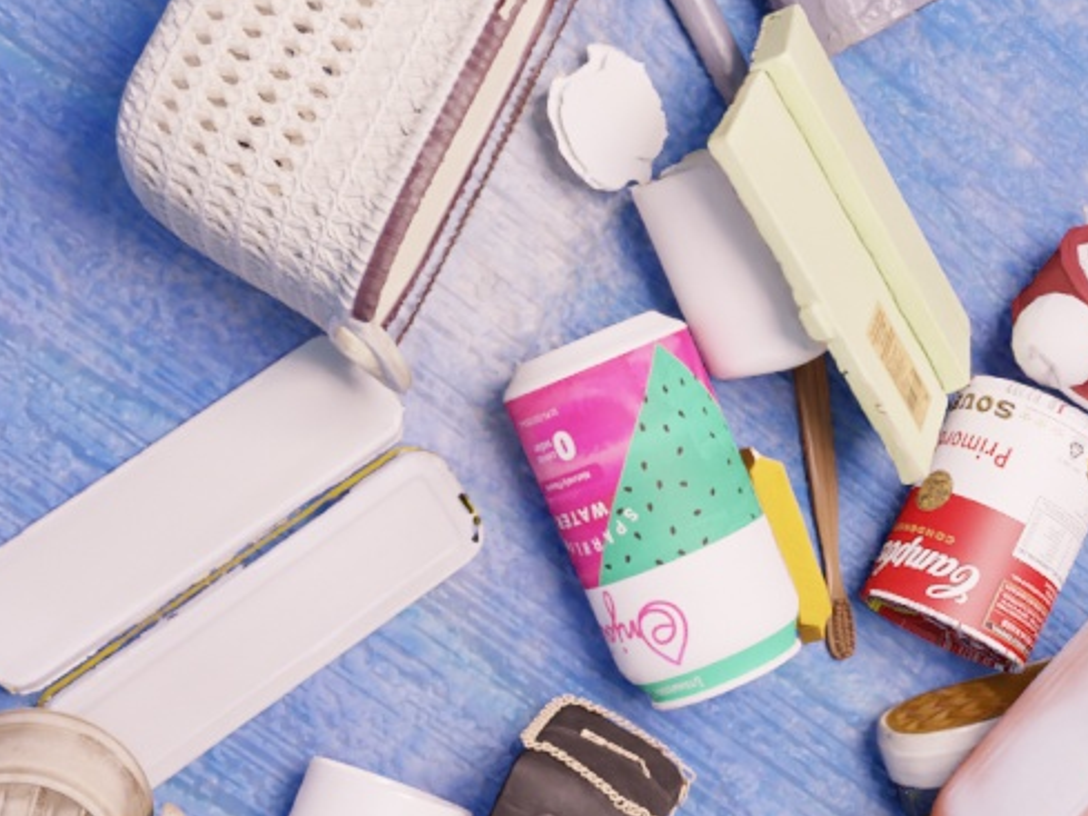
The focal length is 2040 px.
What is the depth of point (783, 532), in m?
0.962
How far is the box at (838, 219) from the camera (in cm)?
91.5
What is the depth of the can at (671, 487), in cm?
92.0
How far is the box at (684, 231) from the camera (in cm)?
92.9
